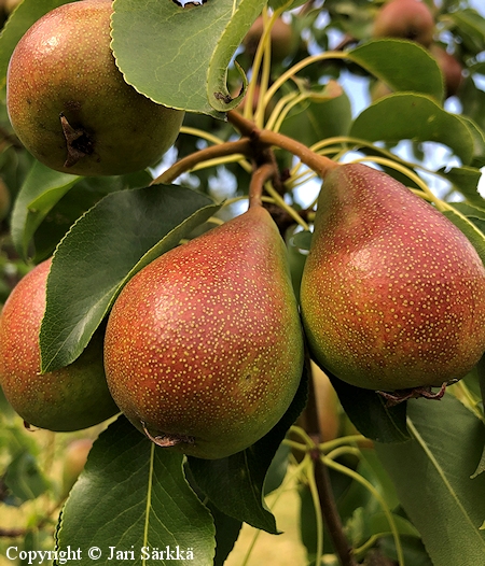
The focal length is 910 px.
Q1. Checking: how far is the pear stem seen at 283,144 from the green leaf seen at 111,260?
[A] 4 cm
[B] 7 cm
A1. [B] 7 cm

Q2. Checking: how far is pixel 225,238 from the pear seen at 208,341?
[A] 8 cm
[B] 4 cm
A2. [B] 4 cm

Q3. Checking: how far is pixel 484,320 from pixel 160,46?
[A] 12 cm
[B] 18 cm
A3. [A] 12 cm

Q4. In this picture, how far from the camera is the pear seen at 208,341?
[A] 6 cm
[B] 12 cm
[C] 24 cm
[D] 48 cm
A4. [C] 24 cm

